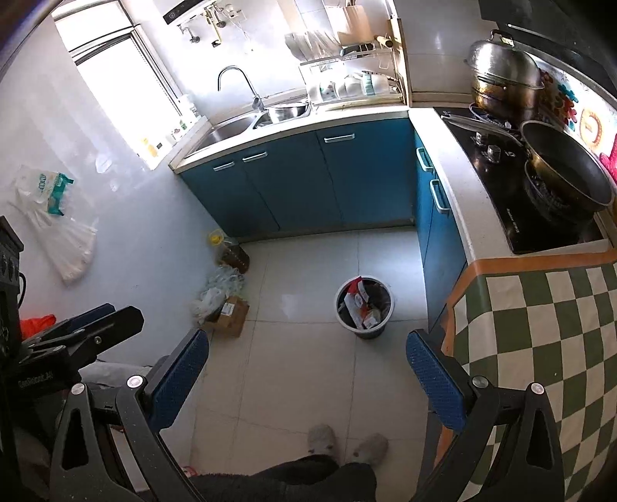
What depth does the camera see the trash bin at pixel <363, 307> at, in meters? Answer in JSON.
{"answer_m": 0.953}
Depth to the spot at <348, 360>, please. I need it in meters. Answer in JSON.
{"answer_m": 1.013}
Measure the trash bin at pixel <363, 307> to the tiled floor at pixel <309, 367>, straight line. I need it in meters. Answer in JSON.
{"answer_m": 0.396}
